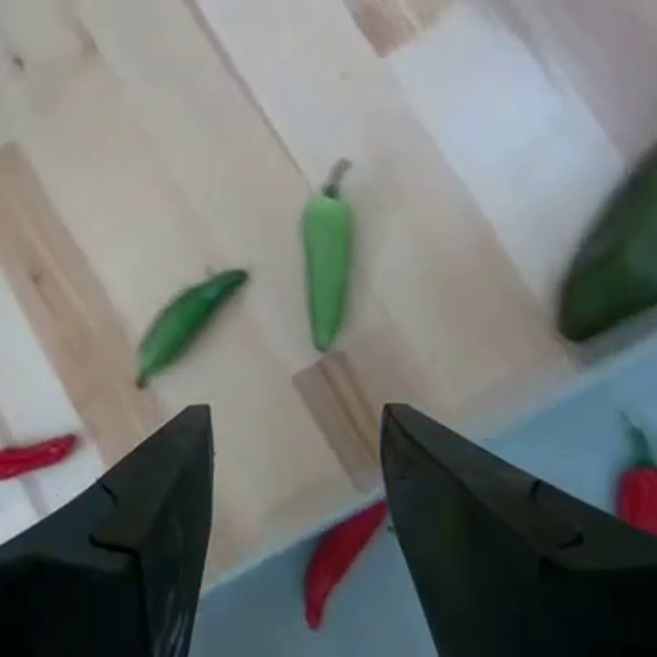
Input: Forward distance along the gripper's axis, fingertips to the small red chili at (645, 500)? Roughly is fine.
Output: Around 5 cm
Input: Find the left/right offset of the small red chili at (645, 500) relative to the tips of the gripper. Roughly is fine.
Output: Right 11 cm
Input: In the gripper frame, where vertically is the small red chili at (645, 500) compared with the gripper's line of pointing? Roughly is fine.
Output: Down 5 cm
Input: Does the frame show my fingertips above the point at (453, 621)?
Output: Yes
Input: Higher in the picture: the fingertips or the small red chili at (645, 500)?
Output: The fingertips
